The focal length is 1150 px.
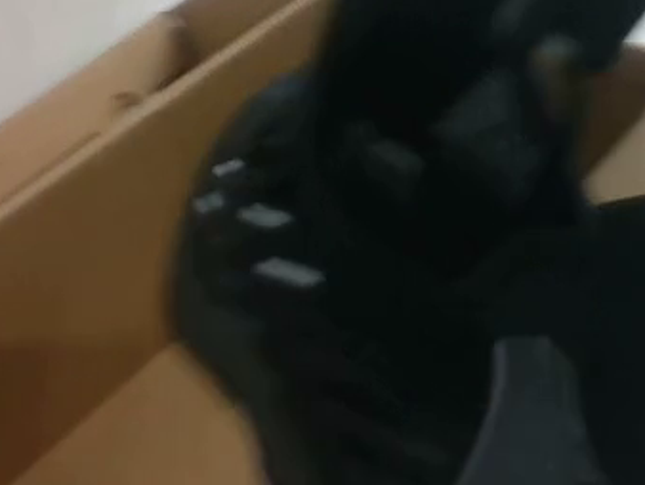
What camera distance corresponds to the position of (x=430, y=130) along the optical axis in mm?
247

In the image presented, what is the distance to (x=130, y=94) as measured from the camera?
2.506 ft

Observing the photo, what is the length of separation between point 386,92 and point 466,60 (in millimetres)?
19

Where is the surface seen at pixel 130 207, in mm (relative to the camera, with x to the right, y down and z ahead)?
(-92, -17, 563)

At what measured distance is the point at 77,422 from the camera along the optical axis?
0.582m

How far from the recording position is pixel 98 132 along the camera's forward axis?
750mm

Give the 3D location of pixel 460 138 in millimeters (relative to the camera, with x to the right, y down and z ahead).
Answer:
(29, -22, 244)

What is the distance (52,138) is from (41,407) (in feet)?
0.748

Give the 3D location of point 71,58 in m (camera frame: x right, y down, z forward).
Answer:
(-0.167, -0.123, 0.781)

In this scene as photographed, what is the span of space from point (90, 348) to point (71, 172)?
9.2cm

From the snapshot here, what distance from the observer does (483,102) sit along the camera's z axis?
0.794 ft

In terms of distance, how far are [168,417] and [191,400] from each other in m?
0.014

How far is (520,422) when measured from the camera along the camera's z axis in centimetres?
9.1

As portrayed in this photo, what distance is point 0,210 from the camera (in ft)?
1.718

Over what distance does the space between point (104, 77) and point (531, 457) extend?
2.300 ft

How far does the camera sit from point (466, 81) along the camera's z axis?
243mm

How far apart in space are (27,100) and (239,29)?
15.4 cm

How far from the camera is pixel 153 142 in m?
0.560
